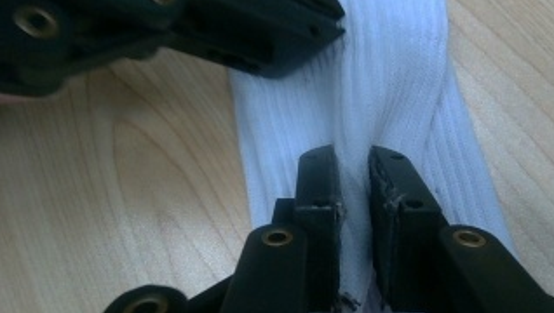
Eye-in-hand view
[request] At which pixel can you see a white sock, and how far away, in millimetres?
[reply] (380, 86), 99 mm
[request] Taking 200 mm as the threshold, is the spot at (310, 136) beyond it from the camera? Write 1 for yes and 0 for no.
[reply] 0
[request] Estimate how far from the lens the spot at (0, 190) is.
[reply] About 139 mm.
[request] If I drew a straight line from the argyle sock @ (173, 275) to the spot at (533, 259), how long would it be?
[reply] Not in view.
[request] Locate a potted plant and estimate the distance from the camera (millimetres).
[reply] No potted plant in view.
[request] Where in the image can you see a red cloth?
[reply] No red cloth visible.
